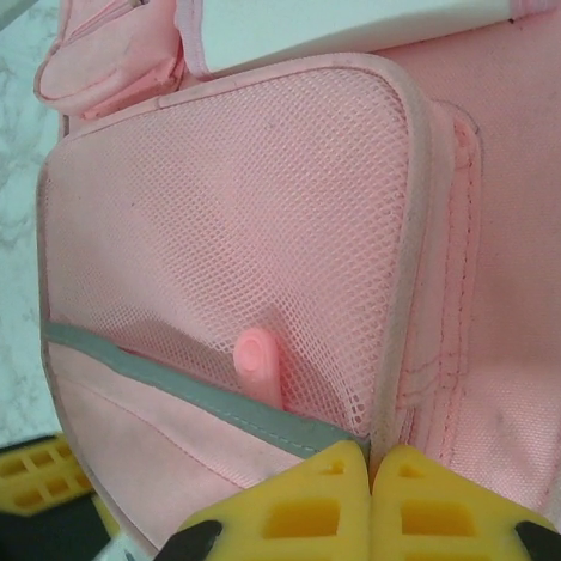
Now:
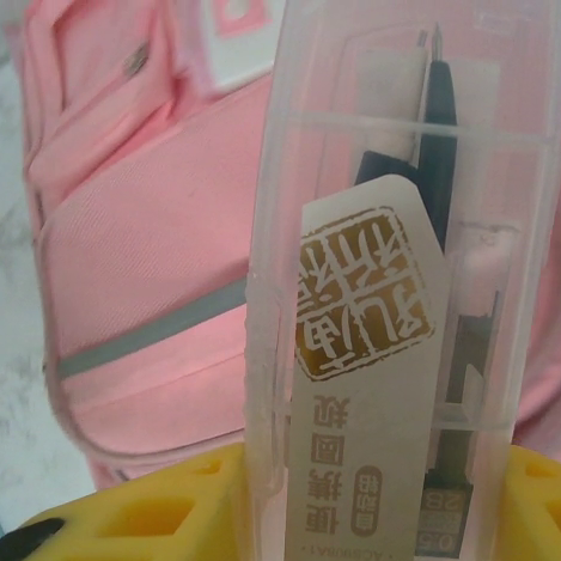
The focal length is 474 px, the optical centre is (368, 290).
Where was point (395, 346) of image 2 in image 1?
out of view
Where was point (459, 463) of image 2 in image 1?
moved
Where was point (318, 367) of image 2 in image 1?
moved
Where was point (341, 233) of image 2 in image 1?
moved
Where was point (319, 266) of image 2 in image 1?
moved
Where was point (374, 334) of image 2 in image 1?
out of view
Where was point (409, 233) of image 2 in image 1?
out of view
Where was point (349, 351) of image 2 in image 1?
out of view
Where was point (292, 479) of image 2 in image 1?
moved
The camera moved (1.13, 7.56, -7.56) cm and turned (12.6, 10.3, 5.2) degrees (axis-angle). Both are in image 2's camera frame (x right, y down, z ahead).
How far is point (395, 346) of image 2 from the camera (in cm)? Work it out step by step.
In image 1: out of view, so can't triangulate
Estimated depth ≈ 7.0 cm
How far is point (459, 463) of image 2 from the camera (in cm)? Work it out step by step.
In image 1: it moved, so can't triangulate
Estimated depth ≈ 7.5 cm
